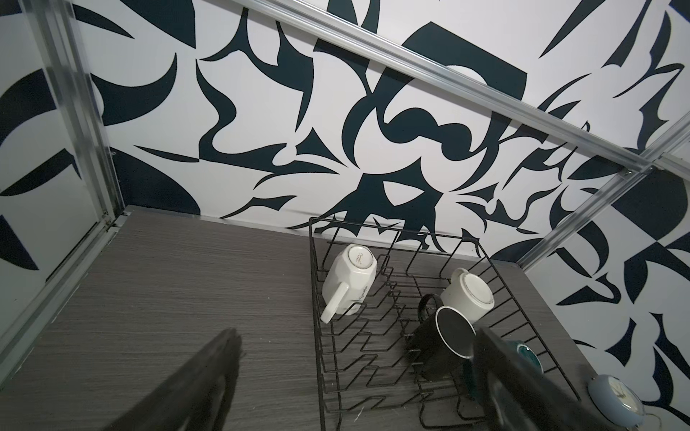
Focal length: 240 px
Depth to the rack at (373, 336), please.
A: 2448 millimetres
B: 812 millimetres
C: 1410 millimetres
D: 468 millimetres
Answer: D
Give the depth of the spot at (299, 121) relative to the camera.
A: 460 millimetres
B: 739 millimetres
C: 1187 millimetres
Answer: A
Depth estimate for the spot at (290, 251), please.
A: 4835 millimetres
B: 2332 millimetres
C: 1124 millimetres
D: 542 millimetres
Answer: D
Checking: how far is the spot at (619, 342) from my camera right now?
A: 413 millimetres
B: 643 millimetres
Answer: B
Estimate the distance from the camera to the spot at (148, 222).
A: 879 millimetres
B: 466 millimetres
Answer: B
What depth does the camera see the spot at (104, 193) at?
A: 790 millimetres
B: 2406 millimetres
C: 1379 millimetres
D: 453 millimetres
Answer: D
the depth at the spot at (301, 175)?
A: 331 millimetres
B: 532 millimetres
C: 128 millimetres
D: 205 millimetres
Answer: B
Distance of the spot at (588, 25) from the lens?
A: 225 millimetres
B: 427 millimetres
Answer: B
